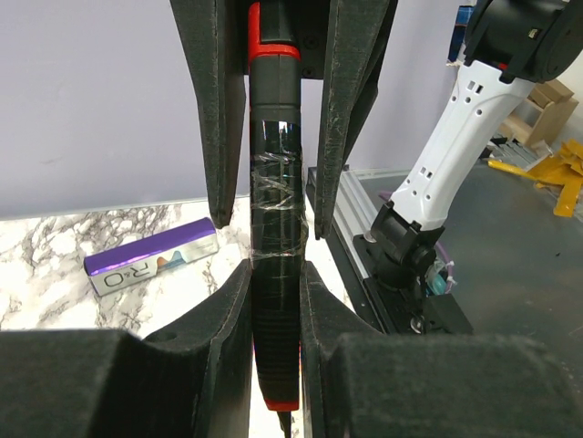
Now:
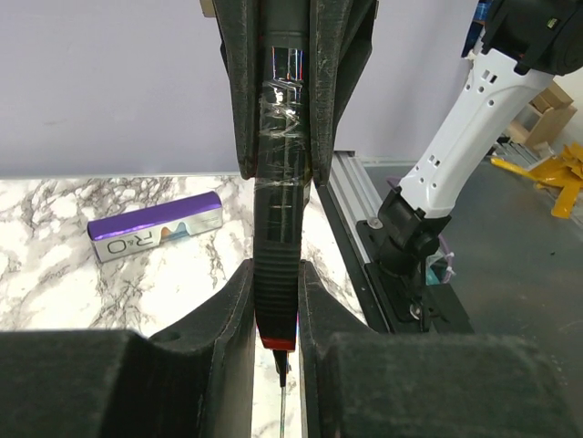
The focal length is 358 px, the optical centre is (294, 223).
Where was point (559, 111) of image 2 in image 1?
[560, 105]
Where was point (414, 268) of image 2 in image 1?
[413, 281]
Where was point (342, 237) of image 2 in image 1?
[340, 253]
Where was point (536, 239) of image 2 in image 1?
[539, 241]
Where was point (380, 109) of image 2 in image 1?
[370, 121]
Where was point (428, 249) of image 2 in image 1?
[426, 262]
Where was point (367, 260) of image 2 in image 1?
[365, 275]
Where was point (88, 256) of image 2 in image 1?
[87, 291]
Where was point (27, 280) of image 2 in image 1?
[28, 319]
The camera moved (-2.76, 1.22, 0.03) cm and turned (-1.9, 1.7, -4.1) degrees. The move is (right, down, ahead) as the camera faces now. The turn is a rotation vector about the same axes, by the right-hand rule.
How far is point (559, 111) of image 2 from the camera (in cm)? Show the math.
Same point in image 1: (560, 105)
Lens distortion: small
Corrected for the turn = (560, 105) rotated by (1.9, -1.7, 4.1) degrees = (555, 113)
Disparity in x = 555 - 559 = -4 px, too small to triangulate
Depth ≈ 210.5 cm
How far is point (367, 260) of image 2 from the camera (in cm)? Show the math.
Same point in image 1: (365, 275)
Lens distortion: small
Corrected for the turn = (365, 275) rotated by (1.9, -1.7, 4.1) degrees = (350, 267)
Disparity in x = 350 - 367 = -17 px
Pixels from centre = 350 - 294 = 56 px
Depth = (focal length * move right - pixels from centre * move ahead) / disparity = (358 * (-2.76) - 56 * 0.03) / (-17) = (-988.08 - 1.68) / (-17) = -989.76 / (-17) = 58.2 cm
